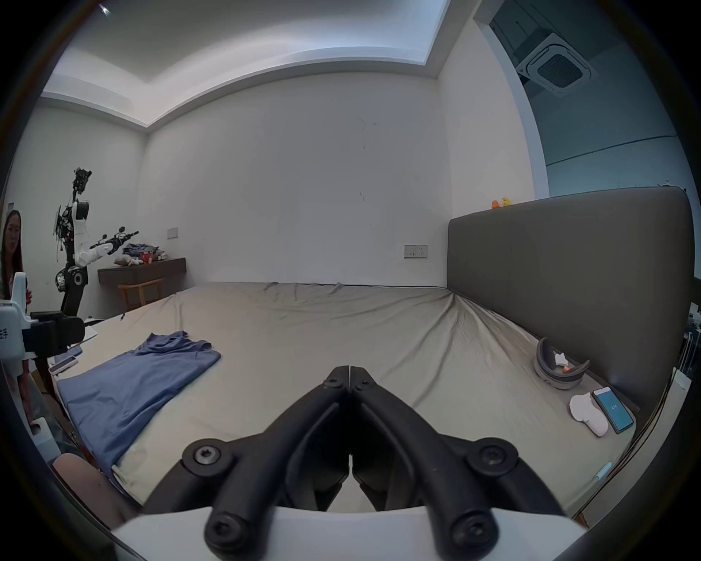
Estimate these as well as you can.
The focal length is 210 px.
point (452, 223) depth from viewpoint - 128.9 cm
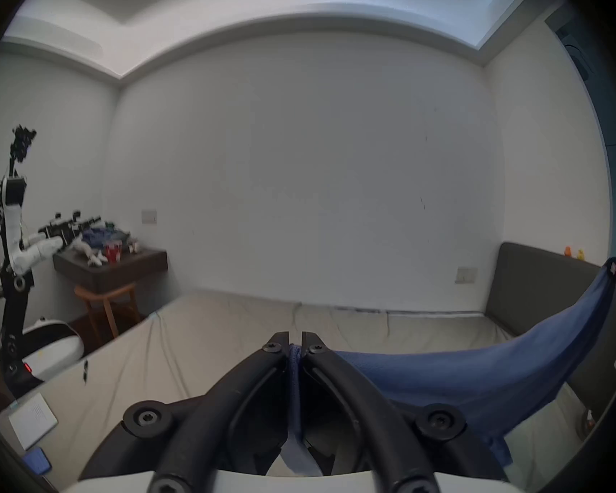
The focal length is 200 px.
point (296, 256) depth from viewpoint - 113.7 cm
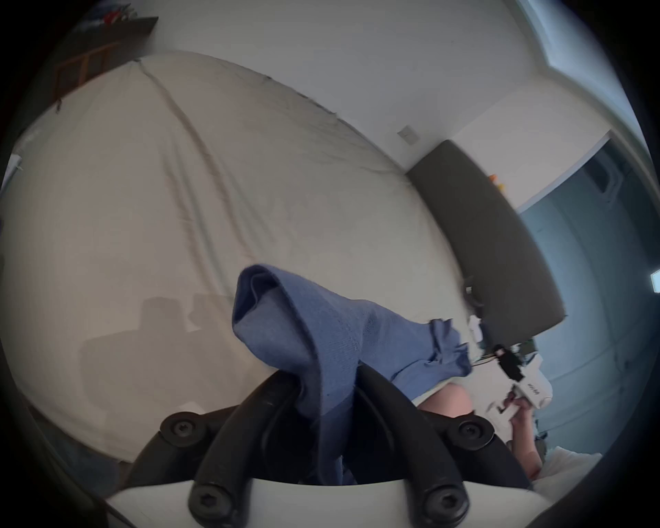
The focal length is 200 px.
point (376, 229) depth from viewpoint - 53.7 cm
